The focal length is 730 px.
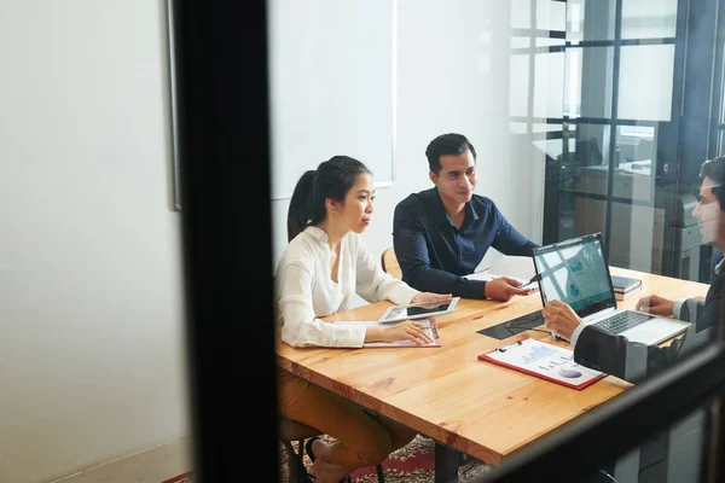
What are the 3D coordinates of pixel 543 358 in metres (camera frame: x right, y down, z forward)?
(0.33, 0.21, 1.32)

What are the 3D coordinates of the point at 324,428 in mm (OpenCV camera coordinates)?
(-73, 360, 1411)

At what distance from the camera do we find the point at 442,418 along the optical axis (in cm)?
107

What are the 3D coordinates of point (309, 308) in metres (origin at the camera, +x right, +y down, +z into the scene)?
(-0.10, 0.13, 1.40)

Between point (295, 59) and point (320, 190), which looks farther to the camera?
point (295, 59)

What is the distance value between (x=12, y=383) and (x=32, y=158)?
53cm

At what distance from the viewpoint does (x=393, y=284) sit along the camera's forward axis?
5.81ft

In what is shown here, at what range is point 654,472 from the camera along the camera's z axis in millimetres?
829

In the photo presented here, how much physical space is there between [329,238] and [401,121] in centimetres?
100

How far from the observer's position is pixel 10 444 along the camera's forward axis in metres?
1.74

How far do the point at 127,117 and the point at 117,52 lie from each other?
16 centimetres

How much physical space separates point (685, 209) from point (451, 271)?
3.77 ft

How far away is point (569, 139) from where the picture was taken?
9.70 feet

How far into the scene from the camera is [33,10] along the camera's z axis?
5.44ft

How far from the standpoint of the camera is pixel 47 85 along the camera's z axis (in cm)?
170

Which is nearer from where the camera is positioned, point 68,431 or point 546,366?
point 546,366

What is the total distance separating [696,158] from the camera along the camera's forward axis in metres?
2.67

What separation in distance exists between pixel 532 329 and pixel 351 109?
3.85 ft

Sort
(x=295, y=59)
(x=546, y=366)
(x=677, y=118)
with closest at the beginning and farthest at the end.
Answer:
1. (x=546, y=366)
2. (x=295, y=59)
3. (x=677, y=118)

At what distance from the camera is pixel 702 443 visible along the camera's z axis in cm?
42

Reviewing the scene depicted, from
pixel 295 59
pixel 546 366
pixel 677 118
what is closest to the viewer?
pixel 546 366

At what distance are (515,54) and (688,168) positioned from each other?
2.58 feet
